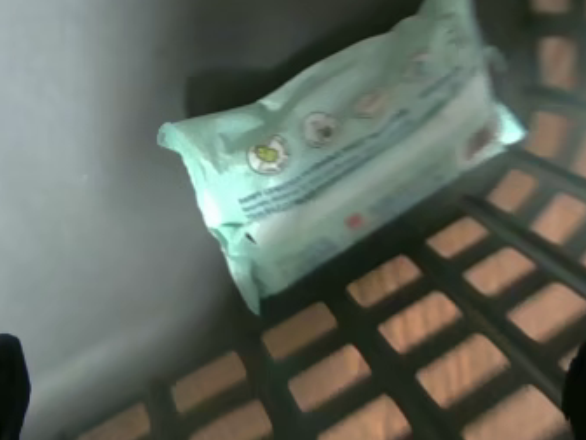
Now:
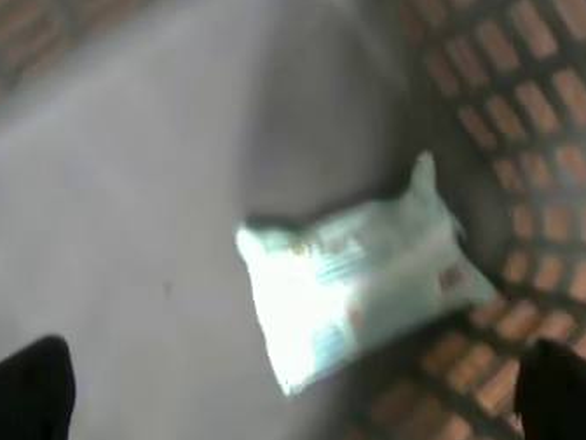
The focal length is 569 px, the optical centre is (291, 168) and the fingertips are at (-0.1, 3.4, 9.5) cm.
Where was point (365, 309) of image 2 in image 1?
[368, 210]
